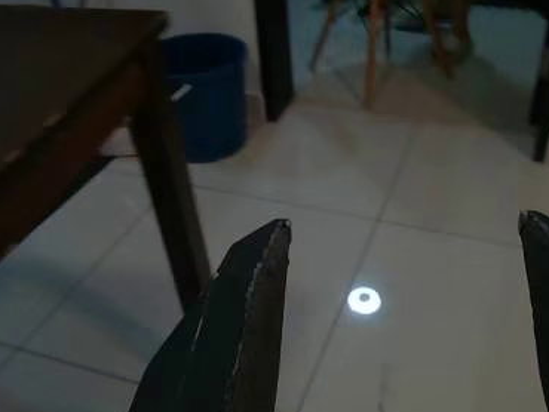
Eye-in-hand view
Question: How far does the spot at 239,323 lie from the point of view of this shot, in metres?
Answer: Approximately 0.079 metres

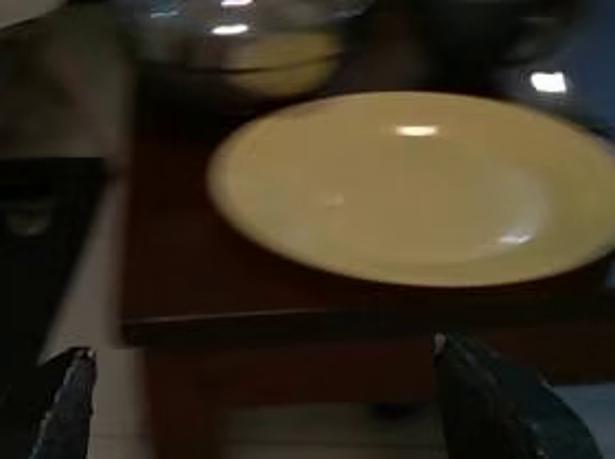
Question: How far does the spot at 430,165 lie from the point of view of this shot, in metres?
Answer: Approximately 0.509 metres

